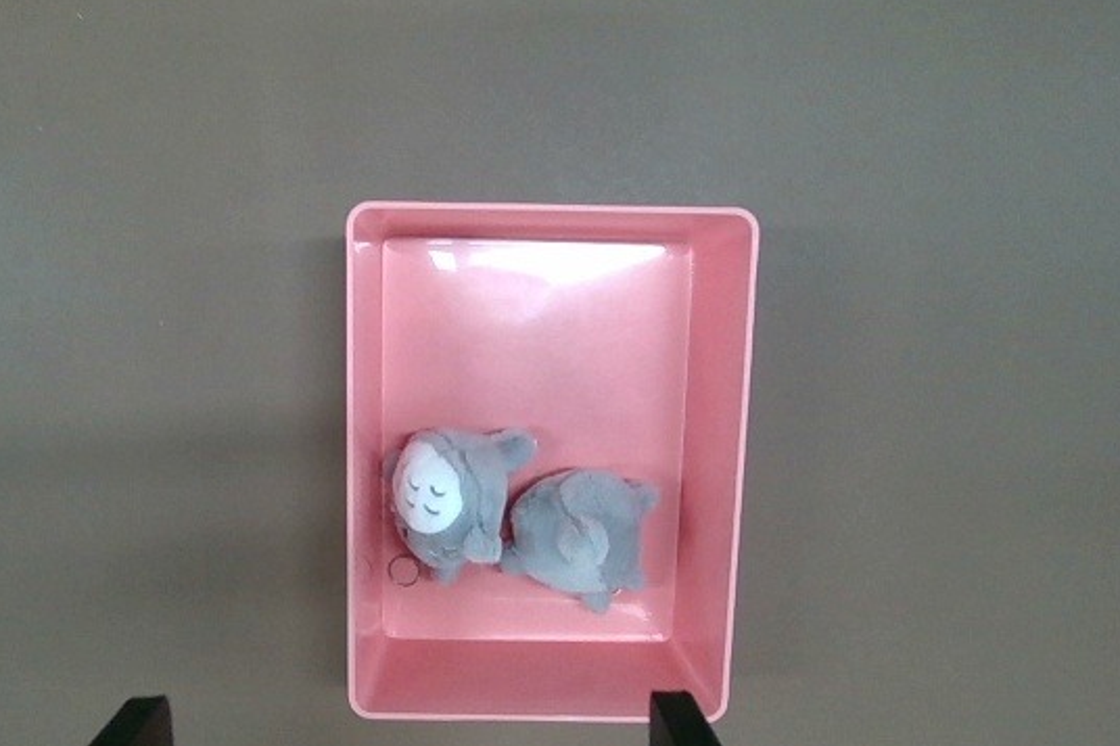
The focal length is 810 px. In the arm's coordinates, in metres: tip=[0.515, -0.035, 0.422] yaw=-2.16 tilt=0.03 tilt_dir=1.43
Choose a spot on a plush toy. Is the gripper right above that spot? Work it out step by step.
Plush toy: at (577, 519)
Going straight down, the gripper lands at: (458, 420)
Offset right in the image ≈ 0.078 m
Offset up in the image ≈ -0.055 m
Image right, in the arm's axes = (cos(yaw), sin(yaw)) = (cos(-2.16), sin(-2.16)) = (-0.556, -0.831)
Image up, in the arm's axes = (-sin(yaw), cos(yaw)) = (0.831, -0.556)
Move = offset right * image right + offset up * image up = 0.078 * (-0.556, -0.831) + (-0.055) * (0.831, -0.556) = (-0.089, -0.034) m
Target = tip + move = (0.515, -0.035) + (-0.089, -0.034) = (0.426, -0.069) m
Distance to move = sqrt((-0.089)^2 + (-0.034)^2) = 0.095 m
Lined up (within 0.02 m)? 0.095 >= 0.02, so no
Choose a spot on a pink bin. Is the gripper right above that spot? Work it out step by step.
Pink bin: at (588, 327)
Going straight down, the gripper lands at: (458, 420)
Offset right in the image ≈ 0.094 m
Offset up in the image ≈ 0.065 m
Image right, in the arm's axes = (cos(yaw), sin(yaw)) = (cos(-2.16), sin(-2.16)) = (-0.556, -0.831)
Image up, in the arm's axes = (-sin(yaw), cos(yaw)) = (0.831, -0.556)
Move = offset right * image right + offset up * image up = 0.094 * (-0.556, -0.831) + 0.065 * (0.831, -0.556) = (0.002, -0.114) m
Target = tip + move = (0.515, -0.035) + (0.002, -0.114) = (0.517, -0.149) m
Distance to move = sqrt(0.002^2 + (-0.114)^2) = 0.114 m
Lined up (within 0.02 m)? 0.114 >= 0.02, so no
